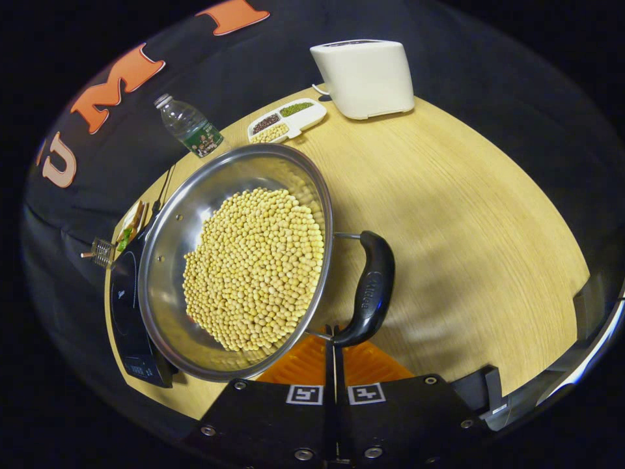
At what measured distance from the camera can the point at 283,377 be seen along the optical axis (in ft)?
0.241

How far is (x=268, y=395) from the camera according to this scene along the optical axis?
52 mm

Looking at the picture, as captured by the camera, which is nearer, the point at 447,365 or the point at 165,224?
the point at 447,365

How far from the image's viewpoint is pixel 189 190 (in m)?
0.243

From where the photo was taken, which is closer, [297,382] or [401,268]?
[297,382]

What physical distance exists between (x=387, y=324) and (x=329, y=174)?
196mm

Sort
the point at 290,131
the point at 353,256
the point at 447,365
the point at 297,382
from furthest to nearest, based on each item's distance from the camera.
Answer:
the point at 290,131
the point at 353,256
the point at 447,365
the point at 297,382

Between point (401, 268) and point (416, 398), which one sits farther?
point (401, 268)

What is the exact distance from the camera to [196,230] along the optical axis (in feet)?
0.856

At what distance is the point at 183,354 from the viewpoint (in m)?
0.154

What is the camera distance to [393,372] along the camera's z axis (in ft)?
0.236

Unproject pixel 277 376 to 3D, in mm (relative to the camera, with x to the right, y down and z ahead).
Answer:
(-17, 70, 74)

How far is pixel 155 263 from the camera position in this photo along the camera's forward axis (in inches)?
9.03

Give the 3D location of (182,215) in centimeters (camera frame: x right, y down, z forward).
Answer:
(-17.5, -3.4, 25.2)

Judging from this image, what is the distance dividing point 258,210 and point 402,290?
0.556 feet

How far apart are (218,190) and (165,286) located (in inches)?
6.28

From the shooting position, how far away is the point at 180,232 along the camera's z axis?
0.254m

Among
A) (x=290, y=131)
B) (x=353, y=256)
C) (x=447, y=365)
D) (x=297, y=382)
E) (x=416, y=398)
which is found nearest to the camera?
(x=416, y=398)

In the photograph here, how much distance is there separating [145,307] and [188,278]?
0.253ft

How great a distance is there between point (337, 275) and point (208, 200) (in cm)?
19.8

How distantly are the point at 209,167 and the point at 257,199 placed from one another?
0.084 m

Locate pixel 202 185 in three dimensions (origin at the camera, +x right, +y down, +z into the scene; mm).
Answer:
(-140, -75, 244)

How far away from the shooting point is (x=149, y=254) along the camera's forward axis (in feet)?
0.740
